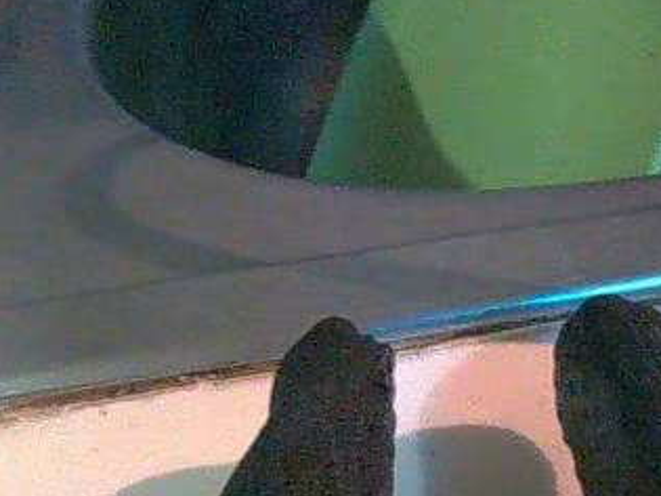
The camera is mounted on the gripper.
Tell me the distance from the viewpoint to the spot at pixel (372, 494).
Estimated at 7.3 cm.
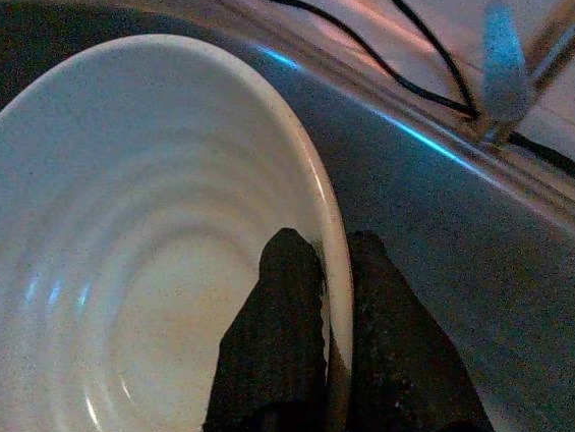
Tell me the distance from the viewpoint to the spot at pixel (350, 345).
Estimated at 6.8 cm.
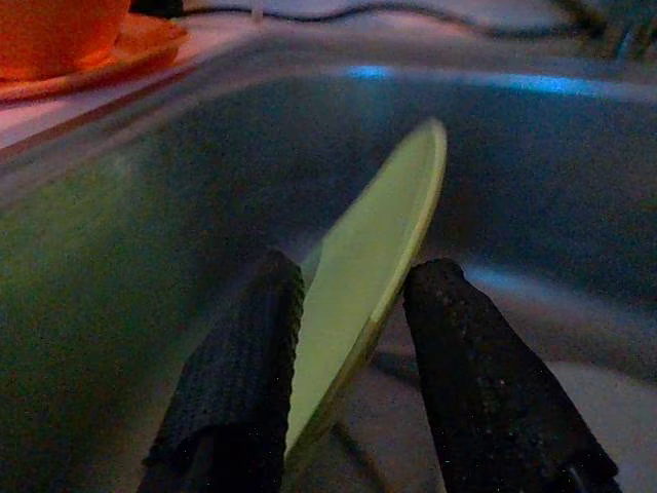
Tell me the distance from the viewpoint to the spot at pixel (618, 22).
Estimated at 24.5 cm.
